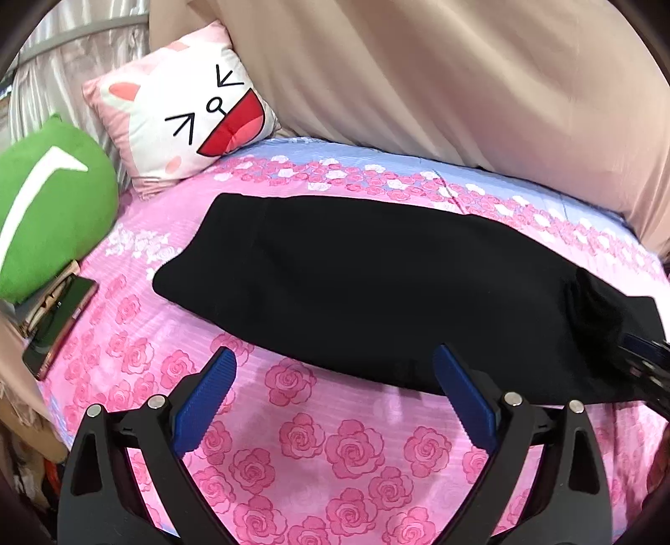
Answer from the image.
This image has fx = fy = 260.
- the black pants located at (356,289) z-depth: 21.7 centimetres
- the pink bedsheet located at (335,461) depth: 12.9 centimetres
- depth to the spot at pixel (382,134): 47.0 centimetres
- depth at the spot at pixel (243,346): 19.0 centimetres
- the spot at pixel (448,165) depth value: 46.8 centimetres
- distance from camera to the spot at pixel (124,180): 39.8 centimetres
